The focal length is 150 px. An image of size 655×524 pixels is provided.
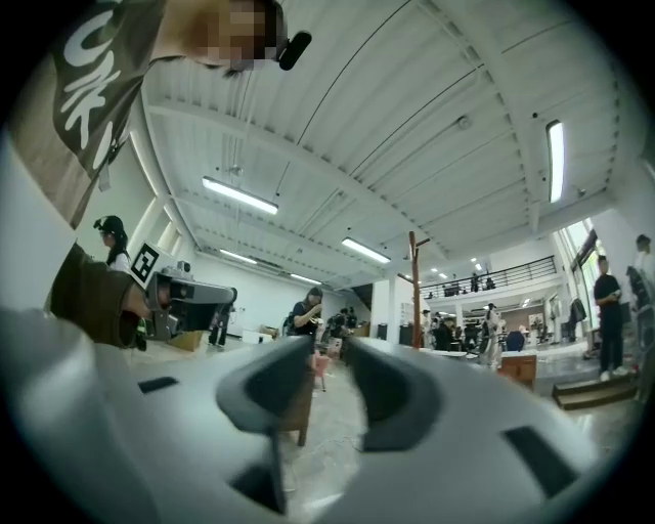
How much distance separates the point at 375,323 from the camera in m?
4.282

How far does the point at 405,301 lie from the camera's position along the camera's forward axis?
4.895m

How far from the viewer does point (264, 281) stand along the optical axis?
5.332 meters

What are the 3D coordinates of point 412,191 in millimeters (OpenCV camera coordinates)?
(1138, -929, 1830)

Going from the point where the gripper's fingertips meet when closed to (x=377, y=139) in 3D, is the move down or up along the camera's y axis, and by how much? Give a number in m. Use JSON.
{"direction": "up", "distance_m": 1.305}

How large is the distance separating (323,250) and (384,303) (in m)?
2.583

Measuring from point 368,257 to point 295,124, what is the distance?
3.235 m

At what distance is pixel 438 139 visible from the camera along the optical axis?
1.123m

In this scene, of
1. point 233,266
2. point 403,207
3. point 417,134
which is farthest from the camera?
point 233,266

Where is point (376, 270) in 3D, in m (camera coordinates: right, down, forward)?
(1.381, 0.288, 4.356)

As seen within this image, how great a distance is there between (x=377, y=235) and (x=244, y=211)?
2719mm

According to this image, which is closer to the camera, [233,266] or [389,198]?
[389,198]

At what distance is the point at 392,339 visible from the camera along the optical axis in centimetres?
348.8

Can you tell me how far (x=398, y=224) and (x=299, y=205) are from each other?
1738 millimetres

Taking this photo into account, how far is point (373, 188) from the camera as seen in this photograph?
6.354 feet

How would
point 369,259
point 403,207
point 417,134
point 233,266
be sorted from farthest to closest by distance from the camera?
point 233,266
point 369,259
point 403,207
point 417,134

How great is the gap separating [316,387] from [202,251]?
5458mm

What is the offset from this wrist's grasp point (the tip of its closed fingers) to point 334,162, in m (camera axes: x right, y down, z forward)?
(0.075, -1.232, 1.556)

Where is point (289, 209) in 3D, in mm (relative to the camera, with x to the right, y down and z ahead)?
(-693, -909, 2602)

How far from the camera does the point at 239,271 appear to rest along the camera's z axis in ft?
16.522

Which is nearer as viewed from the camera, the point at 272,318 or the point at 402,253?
the point at 402,253

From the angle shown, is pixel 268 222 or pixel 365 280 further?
pixel 365 280

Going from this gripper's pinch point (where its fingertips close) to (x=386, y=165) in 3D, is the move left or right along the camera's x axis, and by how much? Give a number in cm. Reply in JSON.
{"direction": "right", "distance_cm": 68.1}

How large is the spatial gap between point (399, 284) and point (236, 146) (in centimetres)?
456.1

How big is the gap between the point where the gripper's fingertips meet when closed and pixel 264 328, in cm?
576.6

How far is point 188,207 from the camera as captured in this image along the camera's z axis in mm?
2795

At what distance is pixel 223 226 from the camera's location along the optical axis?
3.491 meters
